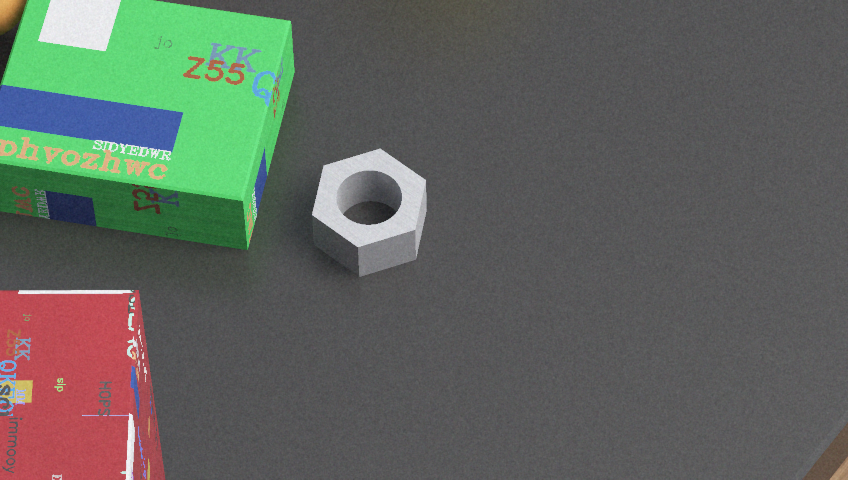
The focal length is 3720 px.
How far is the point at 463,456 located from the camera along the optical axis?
110.7 centimetres

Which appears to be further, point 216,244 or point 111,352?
point 216,244

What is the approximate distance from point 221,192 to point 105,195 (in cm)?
3.8

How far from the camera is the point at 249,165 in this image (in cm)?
113.1

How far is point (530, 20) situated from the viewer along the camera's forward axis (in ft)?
3.924

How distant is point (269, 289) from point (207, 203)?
1.33 inches

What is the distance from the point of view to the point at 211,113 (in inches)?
44.96

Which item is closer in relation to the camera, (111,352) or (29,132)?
(111,352)

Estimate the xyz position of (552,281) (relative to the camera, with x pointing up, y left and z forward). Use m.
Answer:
(-0.013, -0.039, 1.141)

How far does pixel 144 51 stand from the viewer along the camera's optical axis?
1.155 m

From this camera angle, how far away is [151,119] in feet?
3.744

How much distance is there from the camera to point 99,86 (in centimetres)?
114.8

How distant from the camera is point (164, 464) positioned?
1.107 metres

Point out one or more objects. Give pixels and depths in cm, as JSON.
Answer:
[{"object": "nut", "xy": [364, 186], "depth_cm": 115.1}]

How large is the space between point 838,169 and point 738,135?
0.033m

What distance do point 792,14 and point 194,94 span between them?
0.649 ft

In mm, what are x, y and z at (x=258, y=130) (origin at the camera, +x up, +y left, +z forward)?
(34, 51, 1138)
